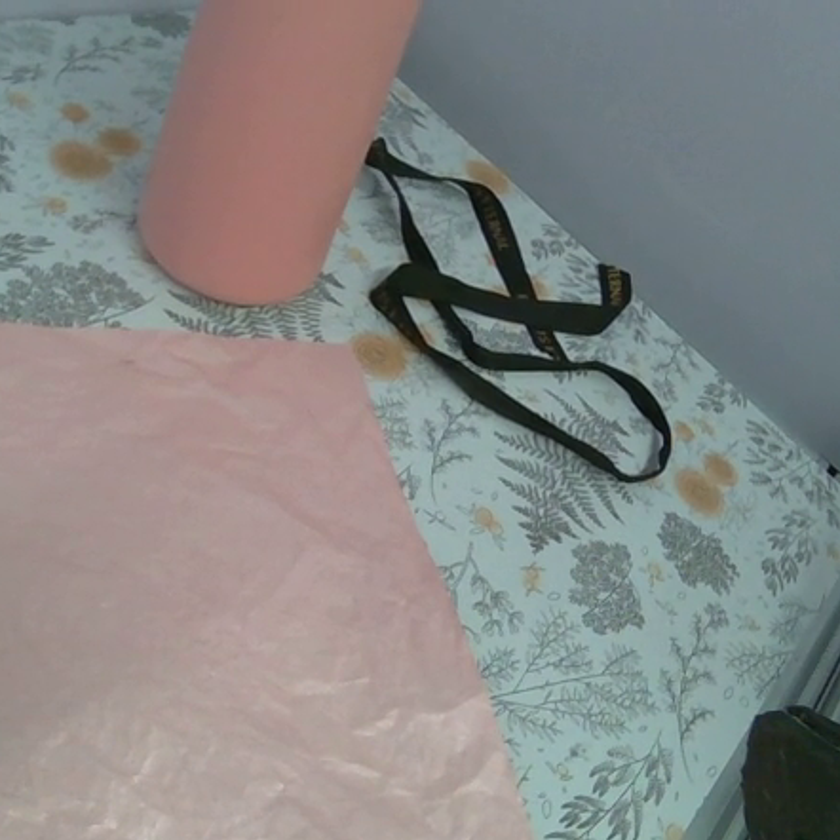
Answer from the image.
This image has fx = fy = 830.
The gripper's remaining advance to be level with the pink sheet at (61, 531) is 10.3 in.
Measured left/right from the fingertips, the pink sheet sits 5.5 in to the left.
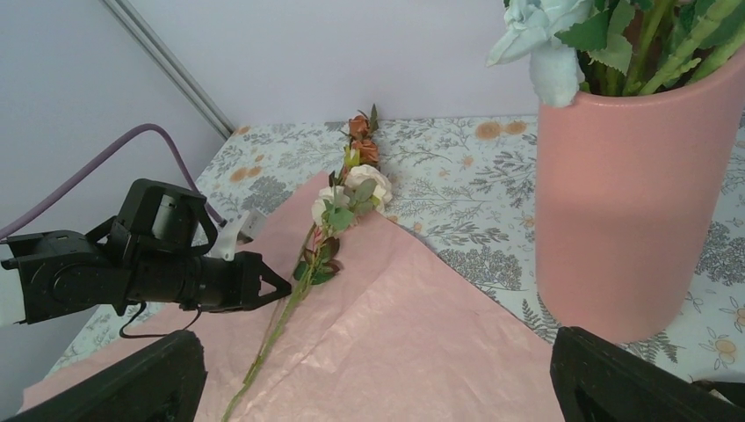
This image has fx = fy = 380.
The gripper's remaining advance to be level with the white flower at (536, 18) is 4.2 in.
Measured left/right from the fingertips, the white flower at (536, 18) sits 2.5 in to the right.
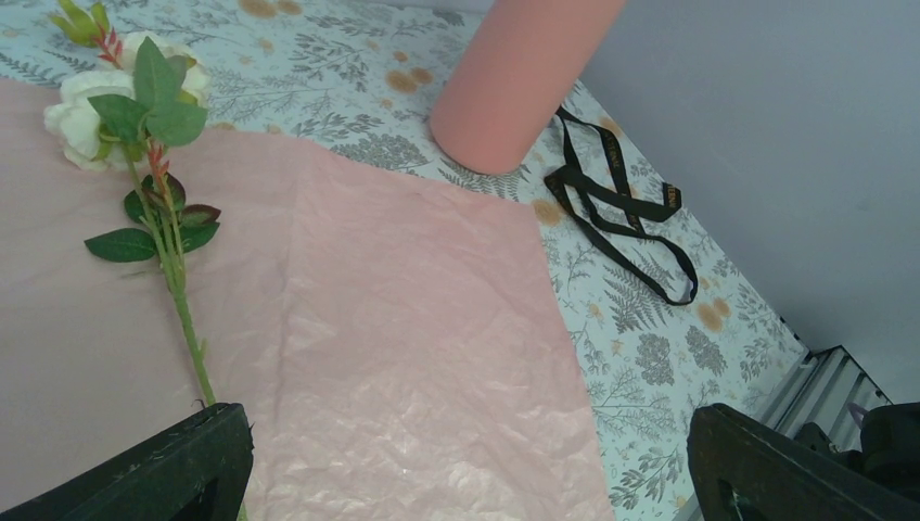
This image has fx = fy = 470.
The gripper's remaining advance to be level with the pink sheet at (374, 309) is 10.2 in.
Measured left/right from the fingertips, the white flower at (72, 116) sits 10.8 in to the left.
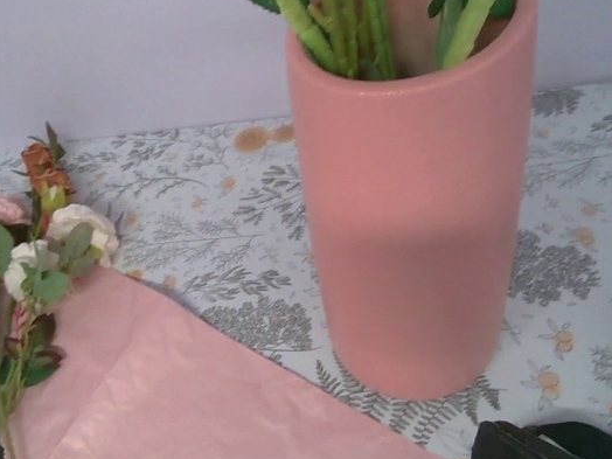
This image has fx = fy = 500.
The gripper's remaining advance to be level with the pink sheet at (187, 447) is 9.1 in.
Measured left/right from the fingertips, the vase sits 2.3 in to the right.
